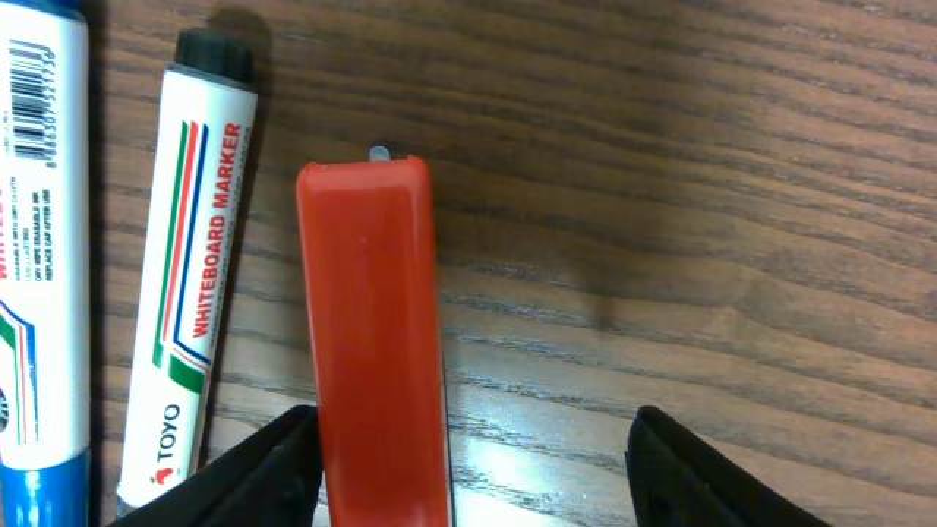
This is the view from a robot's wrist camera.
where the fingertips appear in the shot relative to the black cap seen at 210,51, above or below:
below
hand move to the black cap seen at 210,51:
left by 4.7 centimetres, up by 6.9 centimetres and forward by 2.3 centimetres
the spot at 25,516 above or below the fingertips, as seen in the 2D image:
below
